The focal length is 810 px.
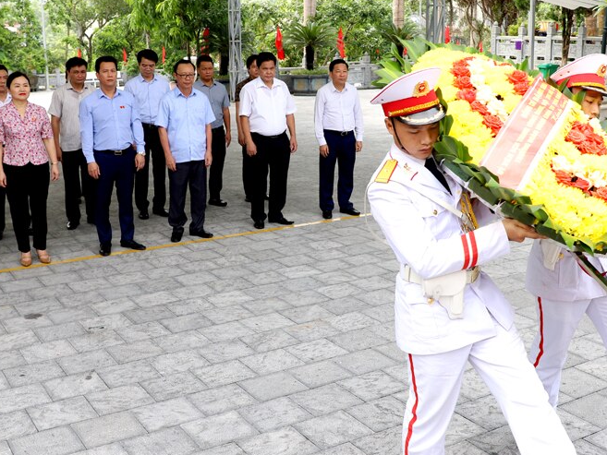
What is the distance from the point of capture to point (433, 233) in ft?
9.71

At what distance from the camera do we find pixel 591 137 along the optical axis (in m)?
2.95

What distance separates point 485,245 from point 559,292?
2.70 feet

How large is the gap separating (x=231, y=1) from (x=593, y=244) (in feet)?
53.2

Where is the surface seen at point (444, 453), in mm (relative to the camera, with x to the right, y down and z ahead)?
(621, 990, 3585)

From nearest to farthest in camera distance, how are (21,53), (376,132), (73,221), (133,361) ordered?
1. (133,361)
2. (73,221)
3. (376,132)
4. (21,53)

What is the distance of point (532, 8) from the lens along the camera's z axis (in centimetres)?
1942

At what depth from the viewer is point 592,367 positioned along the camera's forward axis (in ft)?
15.2

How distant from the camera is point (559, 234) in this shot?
2650 millimetres

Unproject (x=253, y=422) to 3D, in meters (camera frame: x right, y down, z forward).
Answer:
(-0.24, 0.97, 4.13)

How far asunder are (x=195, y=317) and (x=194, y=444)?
1.78 metres

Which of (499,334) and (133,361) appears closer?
(499,334)

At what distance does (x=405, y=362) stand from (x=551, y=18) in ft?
100

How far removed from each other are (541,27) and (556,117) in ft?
117

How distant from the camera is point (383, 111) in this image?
297cm

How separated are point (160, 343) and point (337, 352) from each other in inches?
44.5

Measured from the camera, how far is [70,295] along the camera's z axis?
6.23 metres

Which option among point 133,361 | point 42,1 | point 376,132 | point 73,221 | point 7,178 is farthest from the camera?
point 42,1

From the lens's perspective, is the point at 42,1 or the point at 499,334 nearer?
the point at 499,334

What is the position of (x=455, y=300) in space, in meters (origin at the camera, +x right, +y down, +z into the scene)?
(0.54, 0.26, 2.86)

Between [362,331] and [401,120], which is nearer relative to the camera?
[401,120]

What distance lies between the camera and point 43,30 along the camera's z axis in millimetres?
36639

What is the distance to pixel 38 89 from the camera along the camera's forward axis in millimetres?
36073
